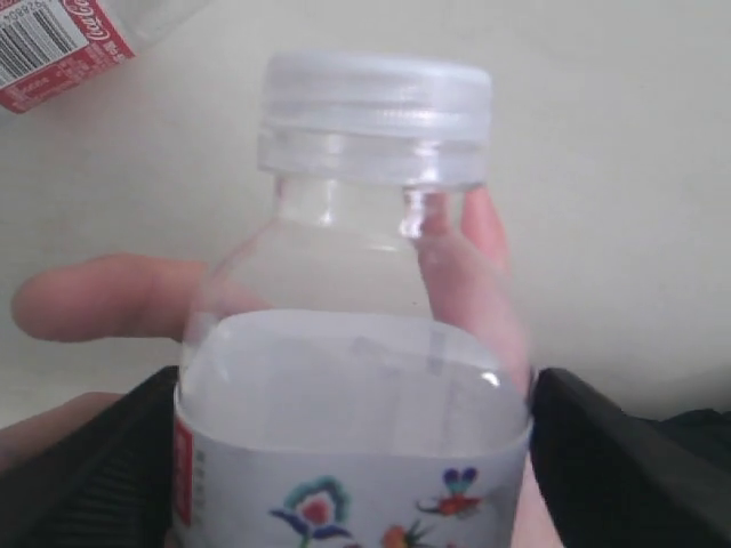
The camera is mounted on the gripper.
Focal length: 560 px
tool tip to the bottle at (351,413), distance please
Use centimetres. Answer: 3.4 centimetres
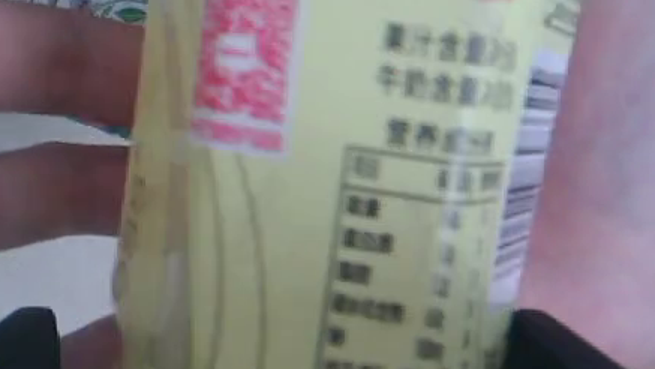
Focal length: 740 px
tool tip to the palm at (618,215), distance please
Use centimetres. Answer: 6.6 centimetres
